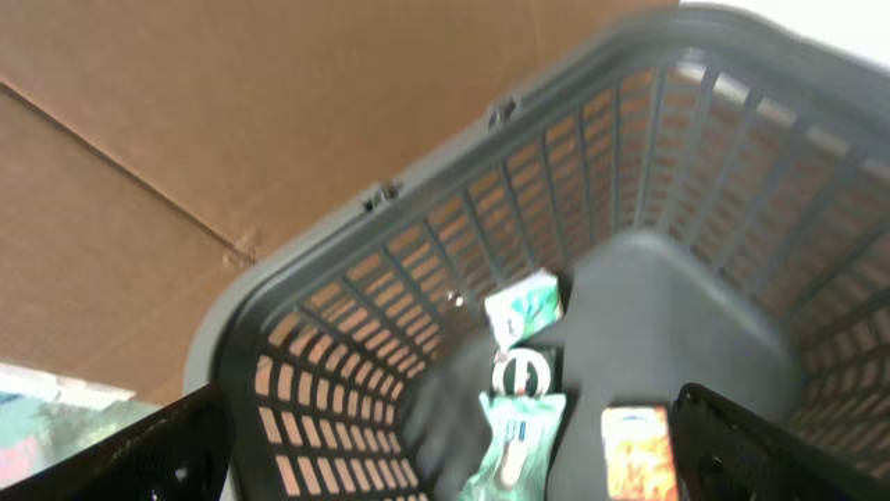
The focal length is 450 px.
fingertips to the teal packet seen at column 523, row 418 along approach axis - 220 mm
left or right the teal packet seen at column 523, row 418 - Right
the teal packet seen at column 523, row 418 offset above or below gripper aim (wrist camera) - 233 mm down
